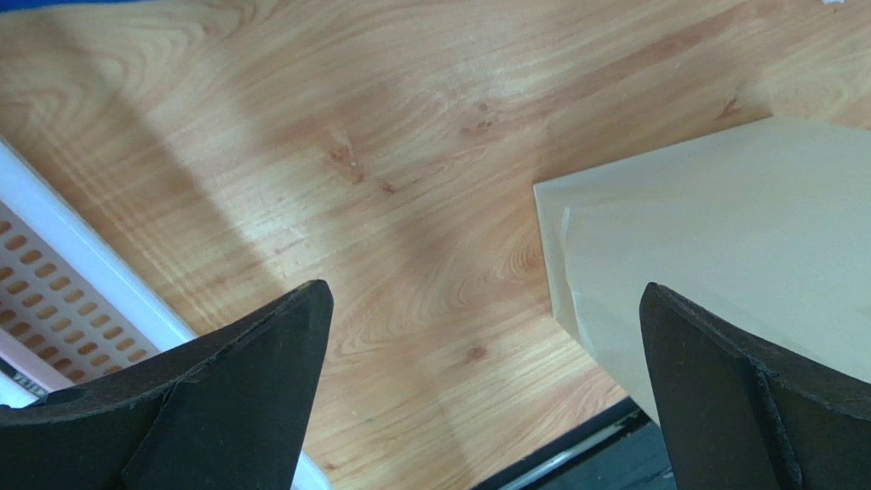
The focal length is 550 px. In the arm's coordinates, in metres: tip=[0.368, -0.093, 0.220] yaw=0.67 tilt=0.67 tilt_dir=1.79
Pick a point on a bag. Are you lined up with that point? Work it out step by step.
Bag: at (831, 273)
Where the gripper would land if lowered vertically: (376, 165)
Offset right in the picture ≈ 0.158 m
Offset up in the picture ≈ -0.021 m
Picture right, in the arm's axes = (cos(yaw), sin(yaw)) = (cos(0.67), sin(0.67)) = (0.784, 0.621)
Picture up, in the arm's axes = (-sin(yaw), cos(yaw)) = (-0.621, 0.784)
Move = offset right × picture right + offset up × picture up = 0.158 × (0.784, 0.621) + (-0.021) × (-0.621, 0.784) = (0.137, 0.082) m
New position = tip + move = (0.368, -0.093) + (0.137, 0.082) = (0.505, -0.011) m
Length of the move = √(0.137² + 0.082²) = 0.160 m
Lined up (within 0.02 m)? 0.160 ≥ 0.02, so no
